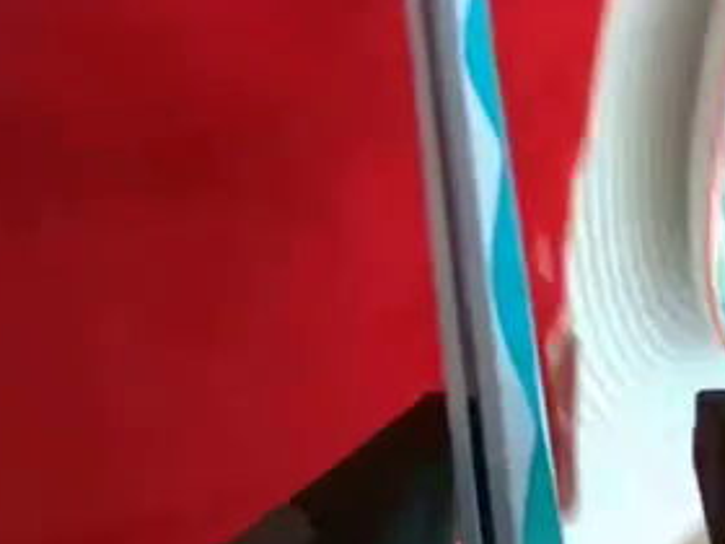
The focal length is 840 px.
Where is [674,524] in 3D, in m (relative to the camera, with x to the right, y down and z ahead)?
(0.115, 0.093, 0.294)

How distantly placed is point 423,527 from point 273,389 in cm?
6.2

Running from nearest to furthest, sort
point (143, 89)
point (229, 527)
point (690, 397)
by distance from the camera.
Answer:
point (143, 89), point (229, 527), point (690, 397)

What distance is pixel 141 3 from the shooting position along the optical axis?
10.2cm

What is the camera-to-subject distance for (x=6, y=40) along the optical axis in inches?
3.70

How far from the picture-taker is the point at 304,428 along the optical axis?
5.65 inches

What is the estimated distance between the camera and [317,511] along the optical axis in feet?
0.235

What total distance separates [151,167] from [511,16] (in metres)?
0.066

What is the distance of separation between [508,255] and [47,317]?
0.186 ft

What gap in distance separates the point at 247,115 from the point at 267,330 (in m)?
0.033

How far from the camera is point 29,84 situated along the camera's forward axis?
0.318 feet

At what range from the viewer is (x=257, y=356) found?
0.131 m

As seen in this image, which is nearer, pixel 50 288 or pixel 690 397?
pixel 50 288

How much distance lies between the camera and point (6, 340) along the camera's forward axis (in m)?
0.105

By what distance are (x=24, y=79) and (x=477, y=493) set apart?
0.213ft

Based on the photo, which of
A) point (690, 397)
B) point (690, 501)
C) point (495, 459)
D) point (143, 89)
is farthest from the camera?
point (690, 501)

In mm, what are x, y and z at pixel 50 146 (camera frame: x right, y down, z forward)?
(-34, -14, 101)

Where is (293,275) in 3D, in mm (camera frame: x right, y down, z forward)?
(-10, 1, 131)

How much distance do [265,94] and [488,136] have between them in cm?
4.2

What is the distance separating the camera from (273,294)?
0.423ft

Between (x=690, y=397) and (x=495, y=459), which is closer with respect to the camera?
(x=495, y=459)

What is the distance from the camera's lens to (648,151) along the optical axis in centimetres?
18.9

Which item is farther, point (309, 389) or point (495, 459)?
point (309, 389)
